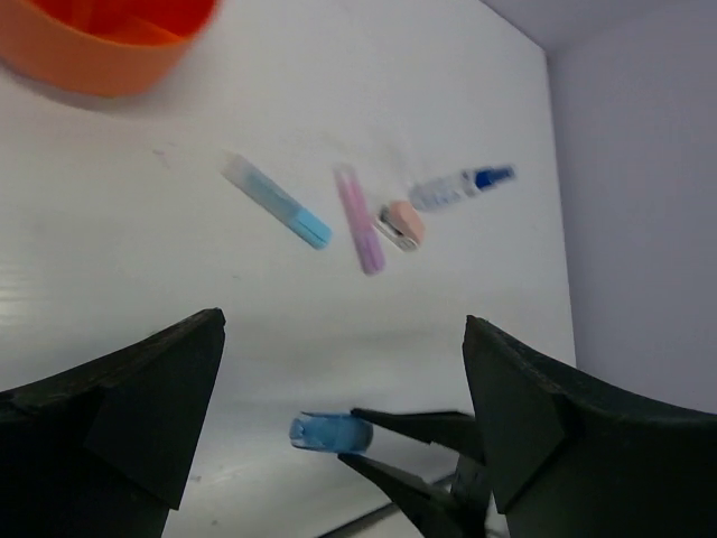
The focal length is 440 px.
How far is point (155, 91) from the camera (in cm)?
34.5
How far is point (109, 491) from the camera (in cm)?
8.3
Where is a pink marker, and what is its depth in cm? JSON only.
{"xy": [364, 235], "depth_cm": 46.5}
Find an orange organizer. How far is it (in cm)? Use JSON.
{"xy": [98, 47], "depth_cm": 23.9}
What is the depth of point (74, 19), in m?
0.290
